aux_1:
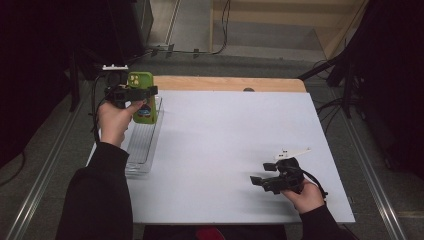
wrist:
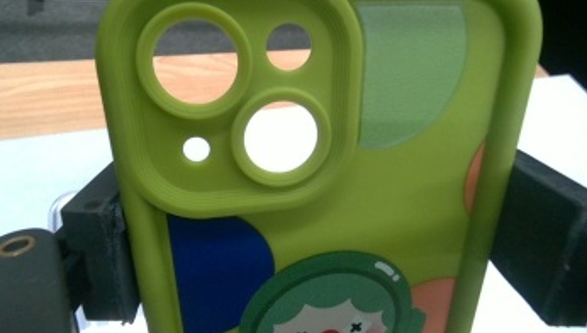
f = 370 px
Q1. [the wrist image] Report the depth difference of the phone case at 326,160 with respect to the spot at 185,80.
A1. -295 mm

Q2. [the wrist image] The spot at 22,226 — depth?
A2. 239 mm

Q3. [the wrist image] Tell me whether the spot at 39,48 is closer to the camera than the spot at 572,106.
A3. No

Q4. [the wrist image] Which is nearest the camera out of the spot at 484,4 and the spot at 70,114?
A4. The spot at 484,4

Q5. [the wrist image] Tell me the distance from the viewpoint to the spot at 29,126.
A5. 293 mm

